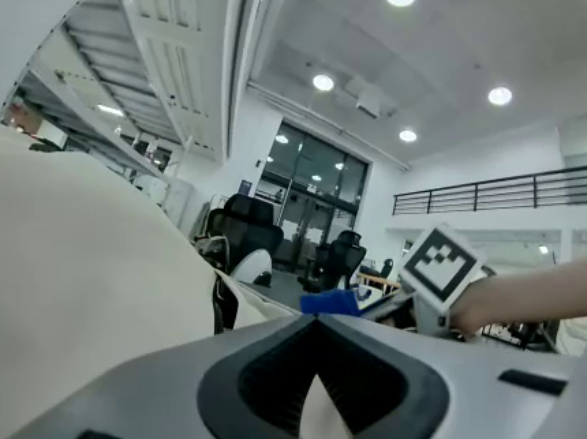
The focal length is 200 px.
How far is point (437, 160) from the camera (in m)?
6.004
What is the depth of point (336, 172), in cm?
664.3
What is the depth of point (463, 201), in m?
4.740
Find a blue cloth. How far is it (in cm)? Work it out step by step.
Pixel: (335, 300)
Edges: (300, 301), (356, 303)
Size in pixels = sqrt((356 - 300)**2 + (303 - 301)**2) = 56 px
True size ~ 7.4 cm
Depth = focal length * true size / size in pixels = 200 * 7.4 / 56 = 26.4 cm
